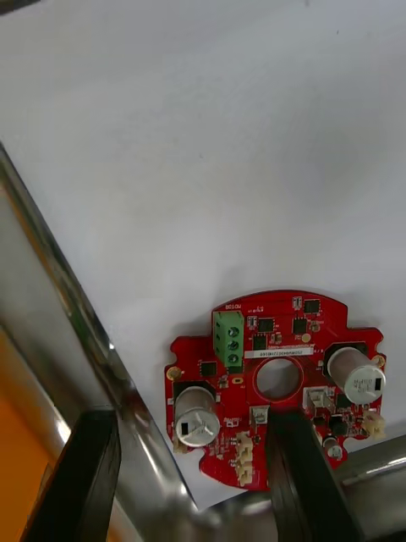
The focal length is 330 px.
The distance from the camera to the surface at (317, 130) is 10.8 cm.
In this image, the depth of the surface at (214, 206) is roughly 11.5 cm.
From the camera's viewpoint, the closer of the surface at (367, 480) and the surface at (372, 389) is the surface at (372, 389).
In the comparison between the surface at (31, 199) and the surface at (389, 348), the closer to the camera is the surface at (31, 199).
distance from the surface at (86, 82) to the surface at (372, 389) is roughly 14.1 cm
